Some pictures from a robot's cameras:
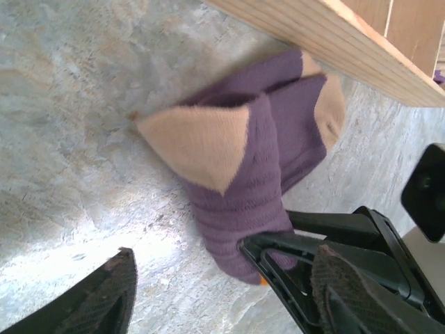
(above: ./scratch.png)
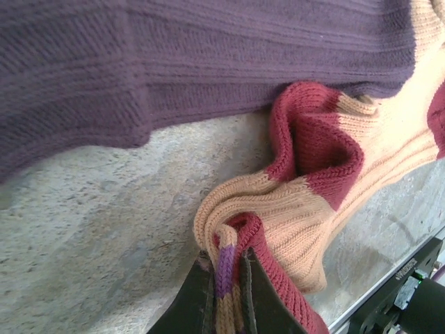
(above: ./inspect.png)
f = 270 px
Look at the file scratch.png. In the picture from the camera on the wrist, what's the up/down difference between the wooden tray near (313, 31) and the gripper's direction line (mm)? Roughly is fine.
up by 71

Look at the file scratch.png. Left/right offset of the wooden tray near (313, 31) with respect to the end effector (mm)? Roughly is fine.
right by 50

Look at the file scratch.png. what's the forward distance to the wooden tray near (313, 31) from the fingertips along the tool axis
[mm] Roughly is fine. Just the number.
101

